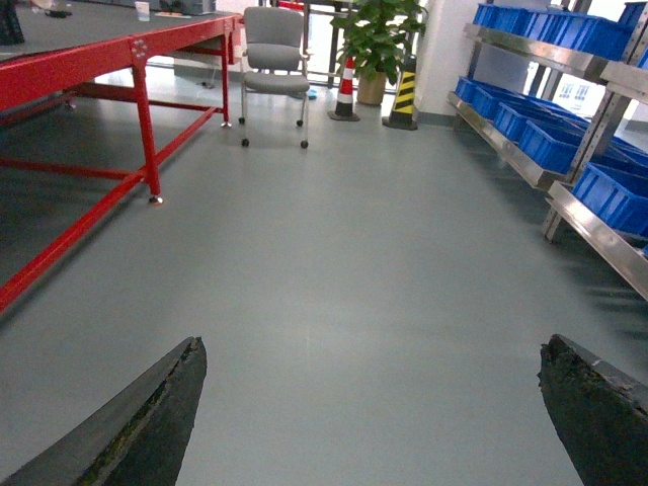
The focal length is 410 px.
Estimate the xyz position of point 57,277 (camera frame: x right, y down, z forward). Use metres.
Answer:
(-1.066, 0.103, 1.574)

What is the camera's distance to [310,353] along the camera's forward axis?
54.88 inches

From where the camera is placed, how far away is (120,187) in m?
1.947

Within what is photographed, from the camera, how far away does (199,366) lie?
9.7cm

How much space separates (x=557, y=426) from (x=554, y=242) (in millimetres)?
2497

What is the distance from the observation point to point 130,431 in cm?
6.9

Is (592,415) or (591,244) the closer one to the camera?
(592,415)

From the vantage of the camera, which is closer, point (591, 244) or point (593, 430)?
point (593, 430)

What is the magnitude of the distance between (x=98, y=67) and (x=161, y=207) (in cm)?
78.7

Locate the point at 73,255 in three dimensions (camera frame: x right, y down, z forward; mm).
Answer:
(-1084, 17, 1701)

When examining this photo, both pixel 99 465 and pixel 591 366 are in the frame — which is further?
pixel 591 366

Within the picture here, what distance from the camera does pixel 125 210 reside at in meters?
2.061

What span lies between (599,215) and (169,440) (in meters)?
2.017

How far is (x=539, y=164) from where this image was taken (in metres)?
2.201

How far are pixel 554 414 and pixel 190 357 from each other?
8.4cm

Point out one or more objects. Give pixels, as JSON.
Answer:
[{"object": "potted plant", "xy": [380, 42]}, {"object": "grey chair", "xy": [274, 56]}]

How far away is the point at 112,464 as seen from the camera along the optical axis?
65mm

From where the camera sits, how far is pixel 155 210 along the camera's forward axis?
2.095m
